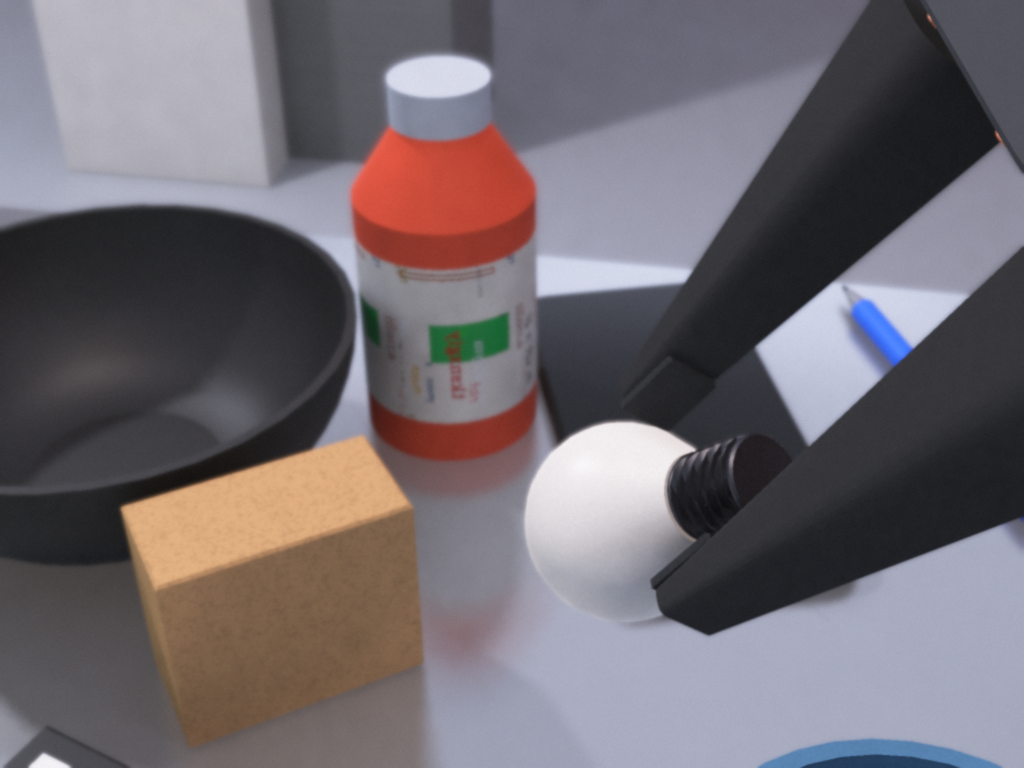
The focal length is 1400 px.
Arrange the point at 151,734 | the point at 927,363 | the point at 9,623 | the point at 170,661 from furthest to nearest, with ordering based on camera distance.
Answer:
the point at 9,623, the point at 151,734, the point at 170,661, the point at 927,363

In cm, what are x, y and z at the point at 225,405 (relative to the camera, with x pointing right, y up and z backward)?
(-9.4, -0.7, -46.1)

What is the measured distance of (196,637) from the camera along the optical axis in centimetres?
33.2

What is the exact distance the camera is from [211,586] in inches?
12.84

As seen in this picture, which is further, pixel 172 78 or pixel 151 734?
pixel 172 78

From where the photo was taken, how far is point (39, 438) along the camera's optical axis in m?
0.449

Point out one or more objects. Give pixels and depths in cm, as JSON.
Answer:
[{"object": "box", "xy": [277, 586], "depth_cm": 33.5}, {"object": "bulb", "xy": [635, 510], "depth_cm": 25.0}]

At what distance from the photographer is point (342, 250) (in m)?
0.556

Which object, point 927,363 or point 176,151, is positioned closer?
point 927,363

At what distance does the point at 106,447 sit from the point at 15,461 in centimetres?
2.8

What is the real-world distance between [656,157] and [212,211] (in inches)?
73.58

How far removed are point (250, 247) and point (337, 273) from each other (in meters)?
0.048

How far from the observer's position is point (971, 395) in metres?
0.190

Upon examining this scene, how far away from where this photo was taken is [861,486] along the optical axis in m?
0.204

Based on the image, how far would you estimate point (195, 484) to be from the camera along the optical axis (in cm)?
35.9

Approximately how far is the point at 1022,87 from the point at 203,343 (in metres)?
0.335

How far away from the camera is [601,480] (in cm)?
25.5

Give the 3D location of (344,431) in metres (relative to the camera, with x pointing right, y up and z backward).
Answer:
(-0.055, -0.016, -0.459)
